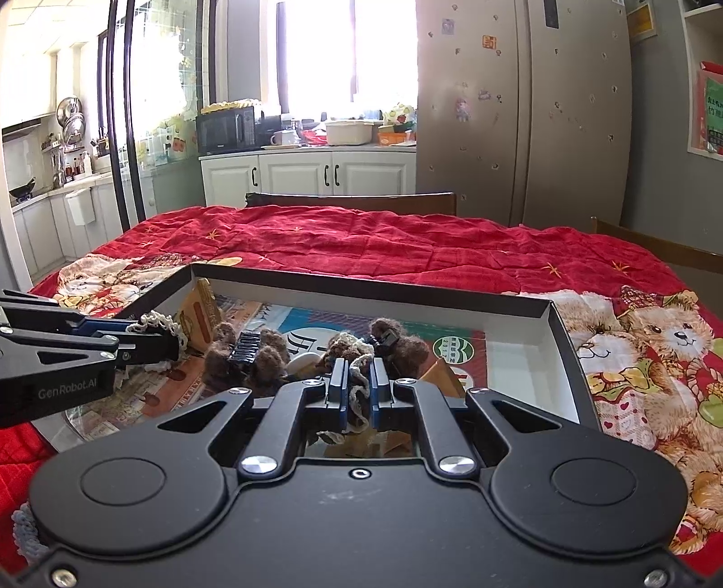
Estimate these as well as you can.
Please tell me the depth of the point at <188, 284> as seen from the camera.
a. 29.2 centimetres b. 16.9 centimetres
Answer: a.
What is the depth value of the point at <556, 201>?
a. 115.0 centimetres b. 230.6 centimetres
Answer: a.
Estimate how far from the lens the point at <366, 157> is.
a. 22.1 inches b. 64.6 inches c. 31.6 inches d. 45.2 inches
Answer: b.
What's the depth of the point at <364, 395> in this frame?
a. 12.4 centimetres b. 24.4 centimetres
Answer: a.
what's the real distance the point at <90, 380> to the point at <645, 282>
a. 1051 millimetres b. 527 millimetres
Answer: b.
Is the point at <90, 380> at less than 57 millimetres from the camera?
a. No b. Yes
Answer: a.
